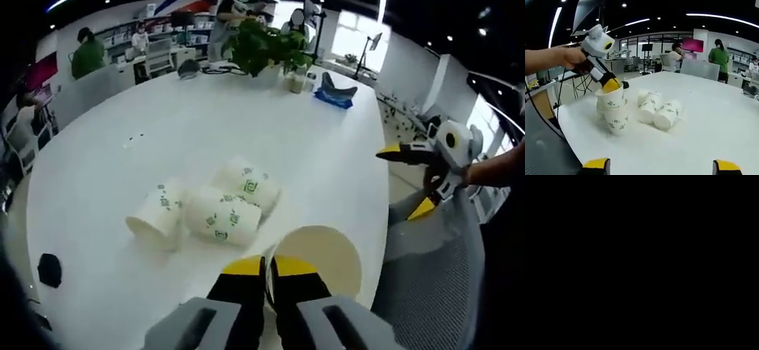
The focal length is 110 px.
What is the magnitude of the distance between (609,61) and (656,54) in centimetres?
234.4

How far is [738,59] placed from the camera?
10.803 feet

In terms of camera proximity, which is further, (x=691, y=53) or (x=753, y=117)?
(x=691, y=53)

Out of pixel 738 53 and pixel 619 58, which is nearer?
pixel 738 53

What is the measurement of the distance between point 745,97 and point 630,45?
5938mm

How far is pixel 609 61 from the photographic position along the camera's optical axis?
15.975 feet

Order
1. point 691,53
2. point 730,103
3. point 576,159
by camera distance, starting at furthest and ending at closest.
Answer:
point 691,53
point 730,103
point 576,159

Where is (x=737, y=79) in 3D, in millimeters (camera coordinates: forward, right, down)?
(1948, 2260, -319)

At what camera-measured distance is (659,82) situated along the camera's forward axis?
0.807 metres

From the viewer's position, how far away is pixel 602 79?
26.2cm

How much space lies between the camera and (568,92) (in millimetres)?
2614

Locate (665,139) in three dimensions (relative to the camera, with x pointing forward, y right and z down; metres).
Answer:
(0.254, 0.057, 0.132)

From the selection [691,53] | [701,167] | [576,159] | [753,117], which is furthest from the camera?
[691,53]

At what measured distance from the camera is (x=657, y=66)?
14.934 ft

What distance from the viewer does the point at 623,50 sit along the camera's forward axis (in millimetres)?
5640

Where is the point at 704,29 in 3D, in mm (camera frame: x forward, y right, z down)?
(4112, 2717, -2897)

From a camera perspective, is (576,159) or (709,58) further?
(709,58)

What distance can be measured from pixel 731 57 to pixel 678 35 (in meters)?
2.774

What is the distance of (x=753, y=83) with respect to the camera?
162.4 centimetres

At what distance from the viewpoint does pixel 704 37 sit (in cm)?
416.0

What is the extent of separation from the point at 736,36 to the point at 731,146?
5.625 metres

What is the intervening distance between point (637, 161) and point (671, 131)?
13.6 cm

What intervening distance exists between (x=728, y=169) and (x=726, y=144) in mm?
224
